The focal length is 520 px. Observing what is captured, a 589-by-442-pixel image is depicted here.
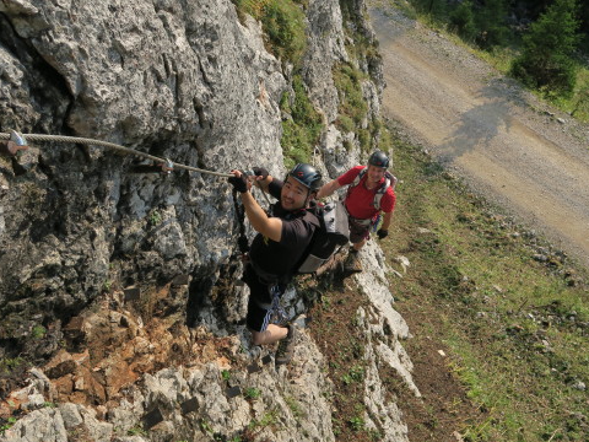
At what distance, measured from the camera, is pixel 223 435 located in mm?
6661

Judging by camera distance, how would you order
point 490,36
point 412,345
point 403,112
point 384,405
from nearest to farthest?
point 384,405
point 412,345
point 403,112
point 490,36

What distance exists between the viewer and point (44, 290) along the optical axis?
551 centimetres

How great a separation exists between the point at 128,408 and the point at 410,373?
25.6 feet

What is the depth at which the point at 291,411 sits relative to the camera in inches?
319

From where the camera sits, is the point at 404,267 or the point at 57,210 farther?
the point at 404,267

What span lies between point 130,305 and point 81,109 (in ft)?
8.10

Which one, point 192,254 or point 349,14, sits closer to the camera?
point 192,254

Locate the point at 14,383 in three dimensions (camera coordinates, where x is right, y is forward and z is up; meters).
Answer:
(-2.60, 5.11, -1.51)

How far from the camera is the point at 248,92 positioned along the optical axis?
28.5ft

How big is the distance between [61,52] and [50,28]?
22 cm

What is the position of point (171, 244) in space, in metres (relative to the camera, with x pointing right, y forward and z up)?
(-1.61, 7.00, -0.31)

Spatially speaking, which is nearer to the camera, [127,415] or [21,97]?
[21,97]

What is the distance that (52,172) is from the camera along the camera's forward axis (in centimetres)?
534

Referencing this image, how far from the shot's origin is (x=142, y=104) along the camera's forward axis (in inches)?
235

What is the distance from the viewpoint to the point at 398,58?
25726 millimetres

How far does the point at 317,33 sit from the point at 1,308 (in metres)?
11.0

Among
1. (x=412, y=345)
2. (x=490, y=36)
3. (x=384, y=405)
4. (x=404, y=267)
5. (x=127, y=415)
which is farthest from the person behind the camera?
(x=490, y=36)

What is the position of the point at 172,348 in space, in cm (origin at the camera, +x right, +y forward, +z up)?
(-153, 676, -160)

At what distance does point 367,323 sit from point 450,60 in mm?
19628

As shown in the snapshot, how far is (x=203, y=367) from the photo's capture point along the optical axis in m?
6.95

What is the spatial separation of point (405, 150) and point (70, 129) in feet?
58.2

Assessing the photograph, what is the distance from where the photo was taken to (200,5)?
7.17 meters
